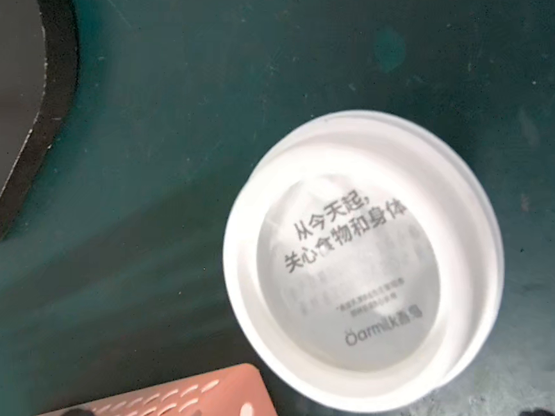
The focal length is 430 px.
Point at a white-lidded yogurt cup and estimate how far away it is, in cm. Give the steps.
Pixel: (368, 178)
Endpoints: (290, 134), (437, 386)
Apparent span = √((437 − 290)² + (386 − 134)²) = 292 px
Actual span ≈ 6.7 cm
Depth = focal length × actual span ÷ apparent span = 430 × 6.7 ÷ 292 = 9.9 cm
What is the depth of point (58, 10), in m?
0.221
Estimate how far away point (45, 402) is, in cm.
32.0
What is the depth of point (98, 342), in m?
0.277
